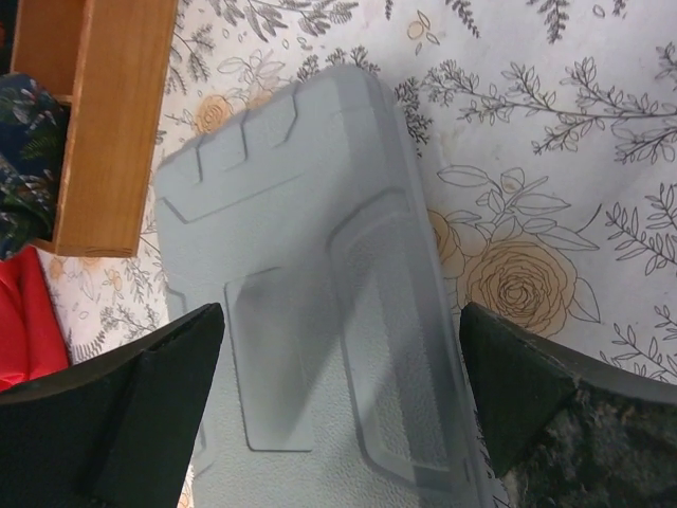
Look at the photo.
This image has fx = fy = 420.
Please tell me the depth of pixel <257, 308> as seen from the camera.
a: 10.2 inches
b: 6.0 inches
b
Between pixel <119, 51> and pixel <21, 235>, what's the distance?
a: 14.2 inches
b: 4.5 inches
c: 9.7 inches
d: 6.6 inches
b
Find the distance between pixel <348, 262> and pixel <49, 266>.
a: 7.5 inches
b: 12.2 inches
b
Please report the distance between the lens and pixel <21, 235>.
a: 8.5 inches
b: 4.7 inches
a
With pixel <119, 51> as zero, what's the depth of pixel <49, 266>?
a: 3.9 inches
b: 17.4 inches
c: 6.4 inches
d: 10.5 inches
a
